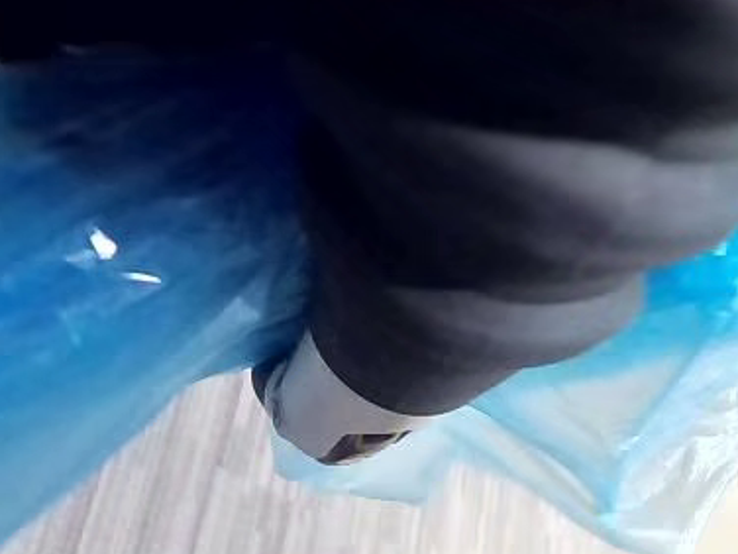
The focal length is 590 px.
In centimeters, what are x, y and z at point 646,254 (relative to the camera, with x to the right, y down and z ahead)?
(3.2, -0.2, 7.1)

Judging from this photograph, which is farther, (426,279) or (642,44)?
(426,279)

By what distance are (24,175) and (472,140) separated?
0.230ft

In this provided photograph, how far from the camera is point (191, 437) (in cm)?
84.0

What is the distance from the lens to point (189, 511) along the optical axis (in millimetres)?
825

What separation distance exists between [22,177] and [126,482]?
0.75 meters

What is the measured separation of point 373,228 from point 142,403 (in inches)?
2.31

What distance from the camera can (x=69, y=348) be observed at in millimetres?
94

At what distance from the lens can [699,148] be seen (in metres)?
0.07

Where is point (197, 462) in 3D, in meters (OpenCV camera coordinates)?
(-0.259, 0.278, 0.848)

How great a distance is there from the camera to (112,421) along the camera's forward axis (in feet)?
0.34

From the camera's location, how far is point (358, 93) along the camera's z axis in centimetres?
6.6

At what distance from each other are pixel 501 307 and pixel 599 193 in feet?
0.07

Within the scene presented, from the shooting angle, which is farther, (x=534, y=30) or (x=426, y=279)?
(x=426, y=279)

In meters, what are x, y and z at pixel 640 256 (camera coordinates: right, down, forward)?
(0.031, -0.002, 0.072)

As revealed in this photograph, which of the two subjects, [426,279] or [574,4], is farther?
[426,279]

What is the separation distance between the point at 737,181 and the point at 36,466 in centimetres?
11.5

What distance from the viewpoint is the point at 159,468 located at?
0.79 meters

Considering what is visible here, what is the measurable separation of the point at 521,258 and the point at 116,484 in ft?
2.58

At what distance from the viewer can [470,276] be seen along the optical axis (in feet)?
0.25

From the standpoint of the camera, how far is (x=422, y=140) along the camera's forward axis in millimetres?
65
